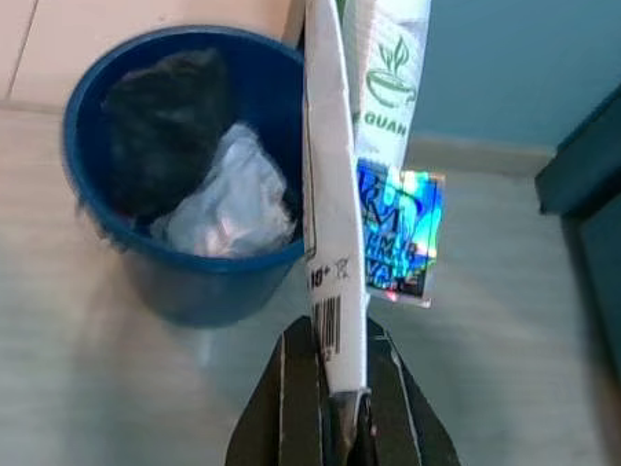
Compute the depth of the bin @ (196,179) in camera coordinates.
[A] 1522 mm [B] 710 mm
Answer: B
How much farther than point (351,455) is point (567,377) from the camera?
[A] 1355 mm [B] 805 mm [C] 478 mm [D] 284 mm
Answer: B
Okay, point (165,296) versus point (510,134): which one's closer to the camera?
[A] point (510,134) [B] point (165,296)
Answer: B
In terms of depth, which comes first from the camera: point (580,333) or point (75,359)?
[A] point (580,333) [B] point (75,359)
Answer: B
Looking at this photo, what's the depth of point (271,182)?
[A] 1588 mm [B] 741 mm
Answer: B
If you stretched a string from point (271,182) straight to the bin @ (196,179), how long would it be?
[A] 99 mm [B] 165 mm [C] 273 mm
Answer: A
